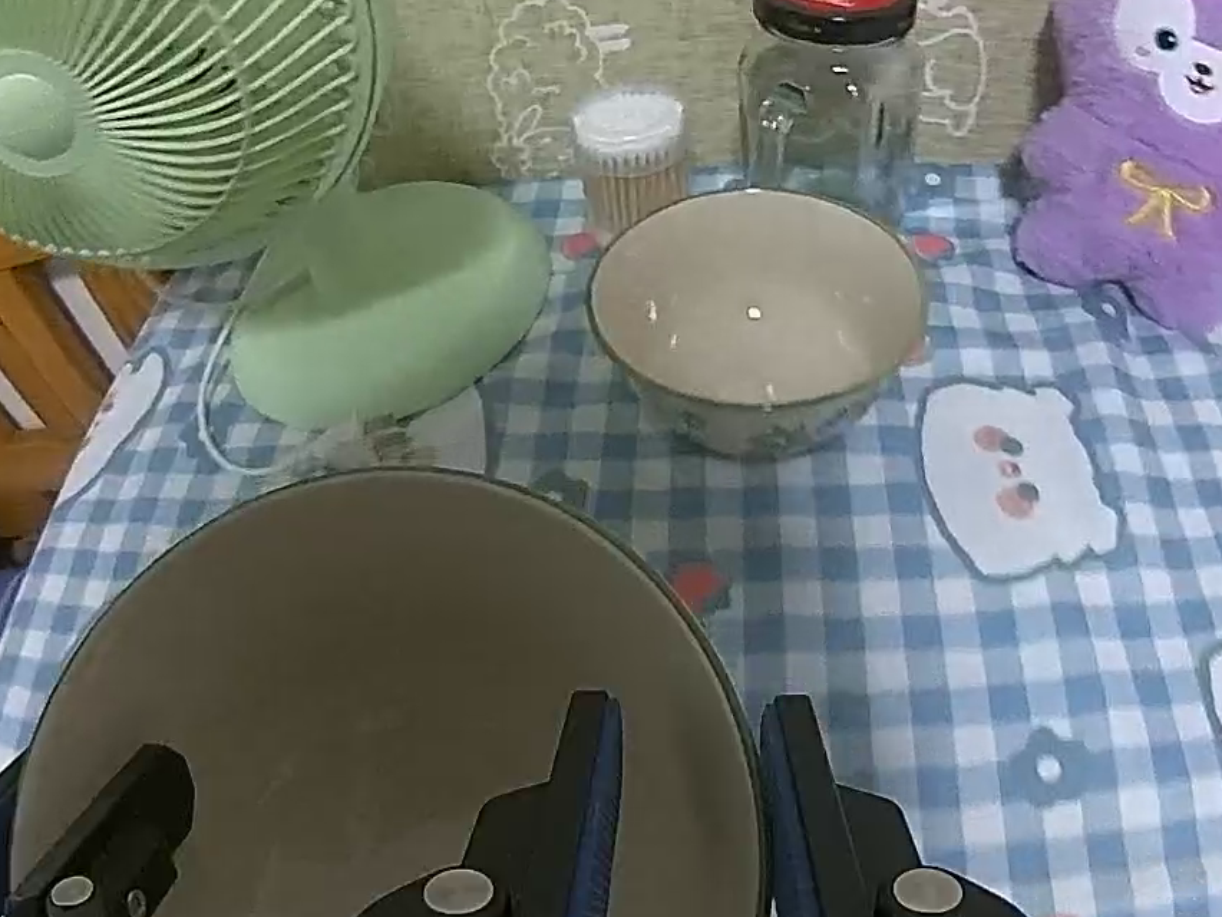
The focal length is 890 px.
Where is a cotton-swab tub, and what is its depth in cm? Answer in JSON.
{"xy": [631, 155], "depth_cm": 38.8}
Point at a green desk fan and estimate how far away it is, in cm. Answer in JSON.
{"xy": [119, 91], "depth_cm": 19.5}
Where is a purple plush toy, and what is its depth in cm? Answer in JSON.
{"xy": [1181, 114], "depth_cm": 32.3}
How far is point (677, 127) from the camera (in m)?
0.391
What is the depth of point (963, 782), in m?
0.279
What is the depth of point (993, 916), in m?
0.073
